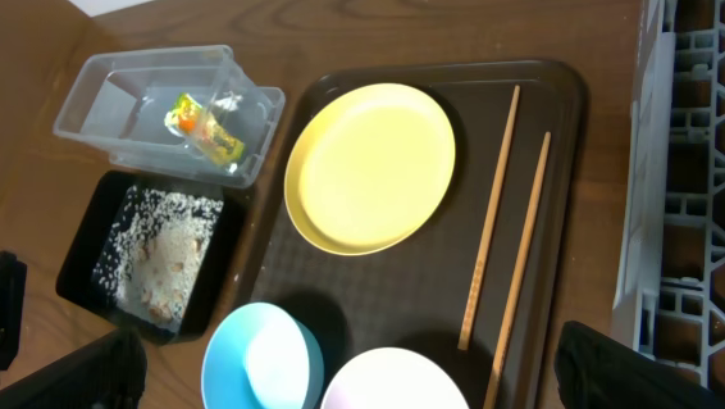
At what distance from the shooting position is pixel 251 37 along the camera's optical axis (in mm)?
606

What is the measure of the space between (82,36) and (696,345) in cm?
115.0

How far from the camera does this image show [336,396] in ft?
1.06

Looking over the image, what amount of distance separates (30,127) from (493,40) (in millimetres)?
940

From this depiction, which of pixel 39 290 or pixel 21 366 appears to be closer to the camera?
pixel 21 366

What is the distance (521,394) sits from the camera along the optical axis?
0.30 meters

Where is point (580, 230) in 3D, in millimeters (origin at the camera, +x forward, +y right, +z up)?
(327, 168, -20)

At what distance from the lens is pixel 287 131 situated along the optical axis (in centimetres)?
49.7

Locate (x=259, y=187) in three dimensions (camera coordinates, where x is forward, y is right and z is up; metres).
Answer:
(0.491, -0.123, 0.020)

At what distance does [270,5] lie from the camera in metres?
0.61

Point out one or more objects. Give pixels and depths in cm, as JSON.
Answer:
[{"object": "bowls", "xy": [346, 390], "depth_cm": 32.7}]

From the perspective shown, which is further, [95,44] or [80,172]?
[95,44]

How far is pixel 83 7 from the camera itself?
89.3cm

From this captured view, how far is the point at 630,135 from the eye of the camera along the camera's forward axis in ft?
1.10

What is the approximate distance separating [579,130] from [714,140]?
0.282 ft

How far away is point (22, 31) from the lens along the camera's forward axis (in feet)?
2.68

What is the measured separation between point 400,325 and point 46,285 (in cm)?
59.2

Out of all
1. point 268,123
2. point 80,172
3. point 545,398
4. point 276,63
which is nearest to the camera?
point 545,398
